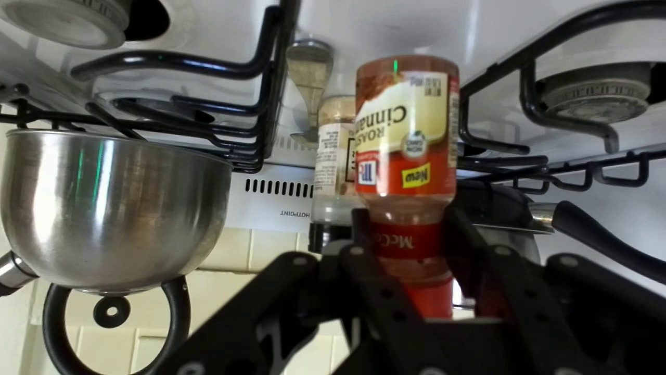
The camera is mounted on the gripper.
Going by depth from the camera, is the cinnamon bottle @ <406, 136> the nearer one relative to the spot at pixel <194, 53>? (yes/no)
Yes.

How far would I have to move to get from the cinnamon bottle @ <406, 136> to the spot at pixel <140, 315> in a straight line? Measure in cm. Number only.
63.0

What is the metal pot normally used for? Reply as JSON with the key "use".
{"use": "cooking food on a stove"}

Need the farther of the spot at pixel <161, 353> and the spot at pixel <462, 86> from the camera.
spot at pixel <161, 353>

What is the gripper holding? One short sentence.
The gripper is holding a seasoning bottle with a red and cream label.

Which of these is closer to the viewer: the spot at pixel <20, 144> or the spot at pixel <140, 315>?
spot at pixel <20, 144>

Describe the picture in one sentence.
An upside-down view of a white gas stove with black grates, a shiny metal pot, and a black gripper at a seasoning bottle, with another bottle behind it.

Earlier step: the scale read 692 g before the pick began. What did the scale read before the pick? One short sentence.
The scale read 692 g before the pick.

